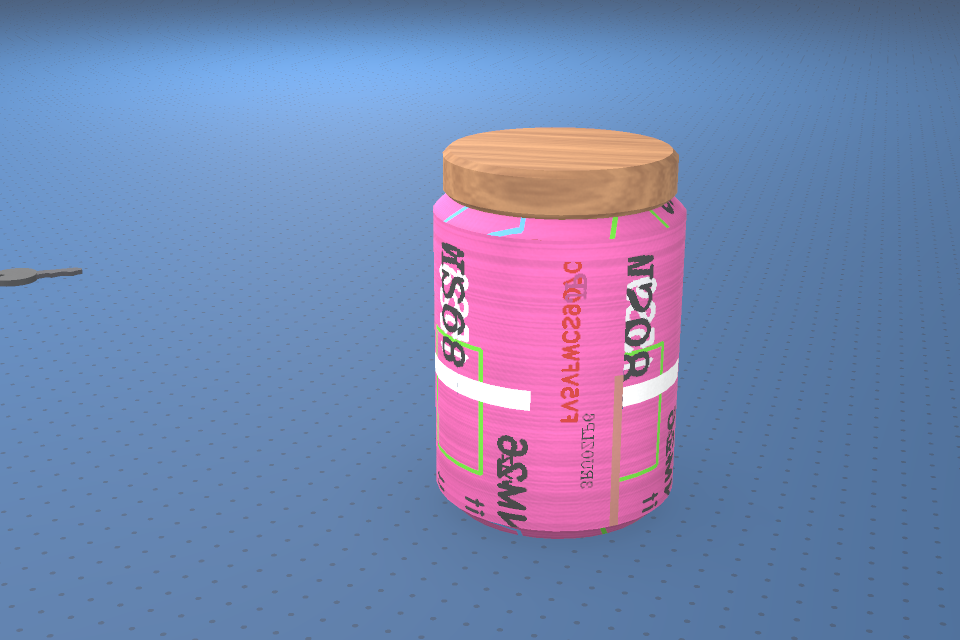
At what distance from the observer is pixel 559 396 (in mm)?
392

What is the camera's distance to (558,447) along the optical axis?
1.306 feet

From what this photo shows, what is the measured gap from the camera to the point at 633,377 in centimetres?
39.7

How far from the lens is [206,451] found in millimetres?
480

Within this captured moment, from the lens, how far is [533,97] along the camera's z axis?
1.291 metres

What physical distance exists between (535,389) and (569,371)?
0.040 feet

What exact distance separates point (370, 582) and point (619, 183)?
14.3cm

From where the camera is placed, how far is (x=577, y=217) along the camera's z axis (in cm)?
37.9

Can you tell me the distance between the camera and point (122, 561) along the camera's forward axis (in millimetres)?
401

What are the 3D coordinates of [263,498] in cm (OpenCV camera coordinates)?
(-7.5, 6.2, 44.3)

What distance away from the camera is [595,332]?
1.269 ft

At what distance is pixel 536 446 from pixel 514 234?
6.8 centimetres

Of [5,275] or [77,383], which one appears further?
[5,275]

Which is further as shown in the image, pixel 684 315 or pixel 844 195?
pixel 844 195

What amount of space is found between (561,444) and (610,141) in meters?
0.101

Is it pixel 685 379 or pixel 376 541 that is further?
pixel 685 379

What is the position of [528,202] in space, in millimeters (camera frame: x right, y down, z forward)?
(14, -35, 378)
